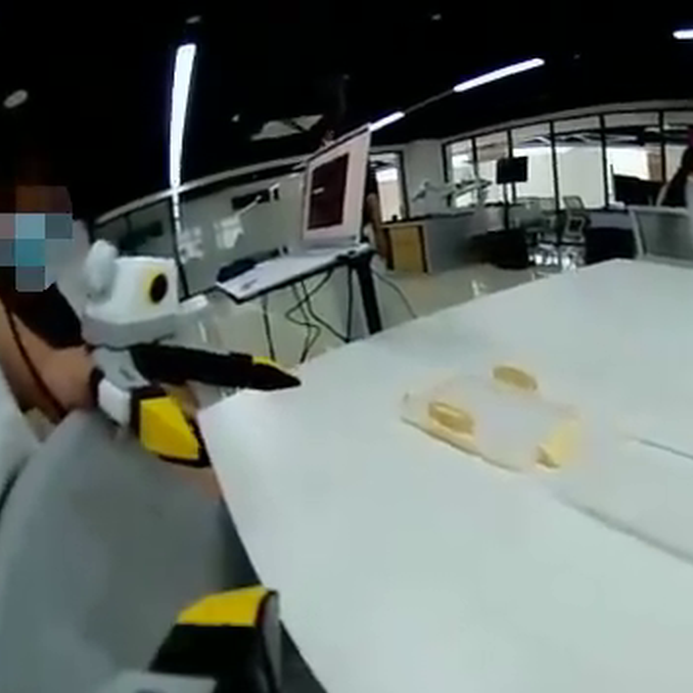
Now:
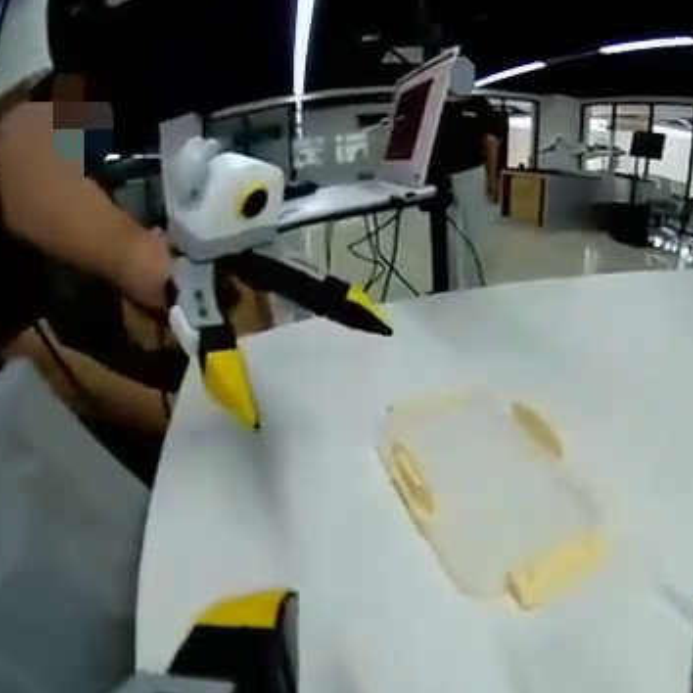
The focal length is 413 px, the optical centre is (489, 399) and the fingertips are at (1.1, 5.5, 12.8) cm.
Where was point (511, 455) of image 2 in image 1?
[504, 397]
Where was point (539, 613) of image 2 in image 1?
[564, 467]
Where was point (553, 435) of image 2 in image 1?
[528, 377]
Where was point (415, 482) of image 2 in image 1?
[455, 417]
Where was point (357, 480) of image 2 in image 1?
[398, 441]
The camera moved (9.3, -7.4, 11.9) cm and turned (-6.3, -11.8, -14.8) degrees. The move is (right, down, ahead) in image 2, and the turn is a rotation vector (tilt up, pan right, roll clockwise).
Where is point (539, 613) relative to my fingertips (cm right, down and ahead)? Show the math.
Match in image 1: (564, 467)
Lens distortion: too large to triangulate
Estimated depth ~ 20.4 cm
Right of the camera ~ 2.7 cm
Down from the camera ~ 11.8 cm
Offset = (right, down, depth) - fingertips = (2.7, 11.8, 20.4) - (1.1, 5.5, 12.8) = (1.6, 6.3, 7.6) cm
Between the fingers? no
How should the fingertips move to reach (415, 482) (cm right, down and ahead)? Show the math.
Match in image 1: (455, 417)
Lens distortion: small
With the camera's turn undone = (455, 417) rotated by (6.3, 11.8, 14.8) degrees = (542, 374)
Disparity in x = 542 - 415 = 127 px
Pixels from centre = 542 - 489 = 53 px
Depth = (focal length * move right - pixels from centre * move ahead) / disparity = (413 * 9.3 - 53 * 11.9) / 127 = (3840.9 - 630.7) / 127 = 3210.2 / 127 = 25.3 cm
Right of the camera = (x - centre x) * depth / focal length = (415 - 489) * 25.3 / 413 = -4.5 cm
Down from the camera = (y - centre y) * depth / focal length = (482 - 399) * 25.3 / 413 = 5.1 cm
Offset = (right, down, depth) - fingertips = (-4.5, 5.1, 25.3) - (1.1, 5.5, 12.8) = (-5.6, -0.4, 12.5) cm
Between the fingers? no
